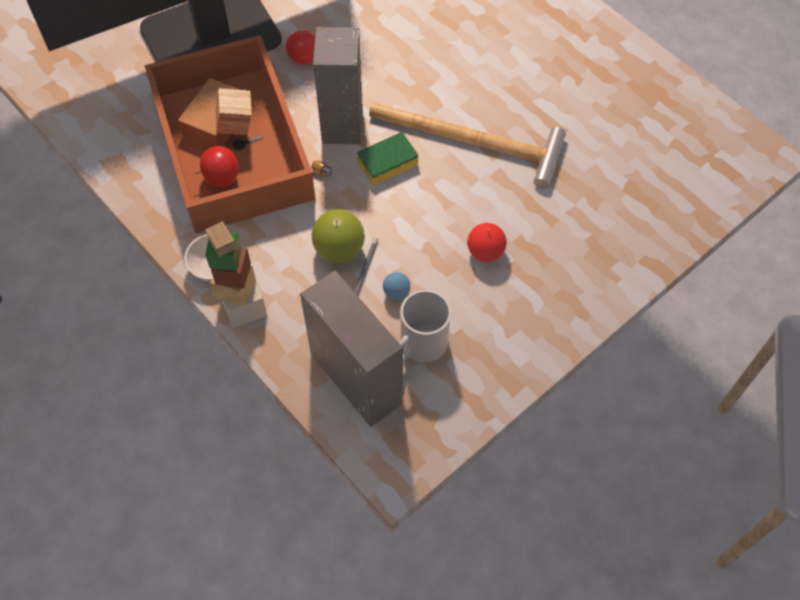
(1) How far from the camera would you say the block seen at (233,111) is?
A. 2.27 m
B. 0.76 m
C. 1.57 m
D. 1.09 m
Solution: C.
(2) Which is nearer to the camera, would you say: point (22,521) or the pencil seen at (366,265)?
A. point (22,521)
B. the pencil seen at (366,265)
Solution: B.
(3) is the hammer seen at (482,139) closer than 1 m to the camera
A. No
B. Yes
Solution: A.
(4) How far off is the sponge seen at (387,158) from whoever took this picture?
A. 0.60 m
B. 0.98 m
C. 1.61 m
Solution: C.
(5) Estimate depth: point (189,203).
A. 1.51 m
B. 0.97 m
Solution: A.
(6) Can you tell how far point (564,134) is from the camera?
A. 1.14 m
B. 0.80 m
C. 1.64 m
Solution: C.
(7) I need to know which of point (311,323) and point (531,479) is farther from the camera.
A. point (311,323)
B. point (531,479)
Solution: B.
(8) Give me the range from the camera to point (346,142).
A. 12.93 m
B. 3.28 m
C. 6.51 m
D. 1.65 m
Solution: D.
